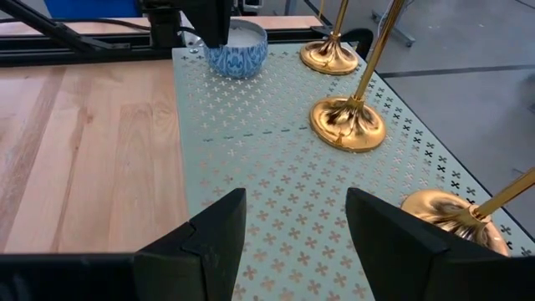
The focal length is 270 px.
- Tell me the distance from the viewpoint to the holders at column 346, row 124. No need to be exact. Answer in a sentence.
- From the viewpoint of this photo, the holders at column 346, row 124 are 22 centimeters away.
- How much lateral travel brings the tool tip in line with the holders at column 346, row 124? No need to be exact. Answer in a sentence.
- The horizontal offset in the image from the tool tip to the holders at column 346, row 124 is 5 centimeters to the right.
